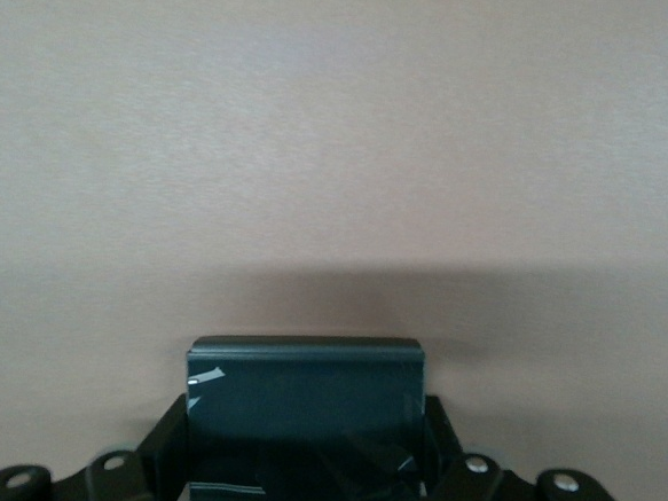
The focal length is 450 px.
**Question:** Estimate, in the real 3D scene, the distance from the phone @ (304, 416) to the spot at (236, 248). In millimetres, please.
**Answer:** My estimate is 56 mm.

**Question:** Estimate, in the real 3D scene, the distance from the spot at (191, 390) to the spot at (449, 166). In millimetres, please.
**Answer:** My estimate is 105 mm.

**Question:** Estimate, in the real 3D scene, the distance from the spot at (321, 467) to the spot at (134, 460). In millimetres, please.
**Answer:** My estimate is 51 mm.

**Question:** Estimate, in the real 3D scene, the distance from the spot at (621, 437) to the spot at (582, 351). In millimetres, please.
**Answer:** My estimate is 33 mm.

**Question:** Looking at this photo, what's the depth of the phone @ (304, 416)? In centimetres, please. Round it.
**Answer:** 13 cm, roughly.

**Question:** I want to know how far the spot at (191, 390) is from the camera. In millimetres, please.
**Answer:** About 129 mm from the camera.

